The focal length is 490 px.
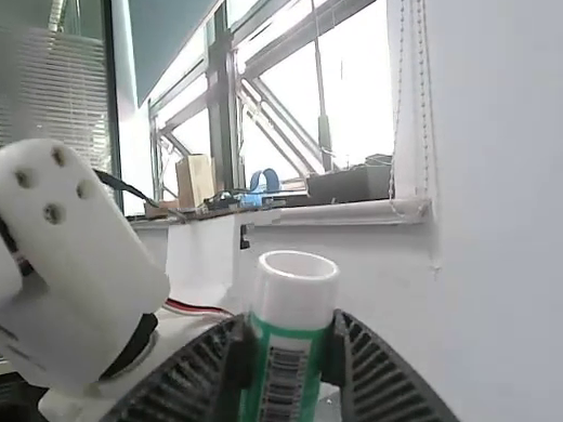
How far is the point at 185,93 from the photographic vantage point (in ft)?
7.303

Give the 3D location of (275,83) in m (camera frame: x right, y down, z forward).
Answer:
(-0.018, -0.404, 1.571)

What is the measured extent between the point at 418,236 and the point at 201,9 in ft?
4.615

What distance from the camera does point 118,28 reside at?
9.145 ft

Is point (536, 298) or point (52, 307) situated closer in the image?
point (52, 307)

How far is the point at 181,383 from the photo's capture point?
0.315ft

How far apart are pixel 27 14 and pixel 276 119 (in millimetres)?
1866

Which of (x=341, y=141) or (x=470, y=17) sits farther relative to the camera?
(x=341, y=141)

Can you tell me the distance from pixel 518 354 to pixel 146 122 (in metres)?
2.648

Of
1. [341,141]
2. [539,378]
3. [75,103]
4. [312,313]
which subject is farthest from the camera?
[75,103]

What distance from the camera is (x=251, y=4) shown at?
5.002 feet

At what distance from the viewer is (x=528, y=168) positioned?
0.483 m

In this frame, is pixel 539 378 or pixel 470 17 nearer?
pixel 539 378

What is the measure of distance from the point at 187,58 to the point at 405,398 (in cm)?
216.0

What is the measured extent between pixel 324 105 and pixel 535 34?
0.685m

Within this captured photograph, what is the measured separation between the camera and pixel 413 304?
0.637 meters

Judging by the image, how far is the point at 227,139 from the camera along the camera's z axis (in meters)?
1.791

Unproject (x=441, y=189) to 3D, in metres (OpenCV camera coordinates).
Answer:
(0.196, -0.026, 0.589)

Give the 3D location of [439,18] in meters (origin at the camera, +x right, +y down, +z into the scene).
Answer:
(0.192, -0.234, 0.590)

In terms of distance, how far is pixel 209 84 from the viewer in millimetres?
1915

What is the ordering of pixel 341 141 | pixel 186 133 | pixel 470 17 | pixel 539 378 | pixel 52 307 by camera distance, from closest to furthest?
pixel 52 307 < pixel 539 378 < pixel 470 17 < pixel 341 141 < pixel 186 133

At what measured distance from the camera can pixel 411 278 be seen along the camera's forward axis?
0.638 metres

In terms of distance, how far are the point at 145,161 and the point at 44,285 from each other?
2.818m
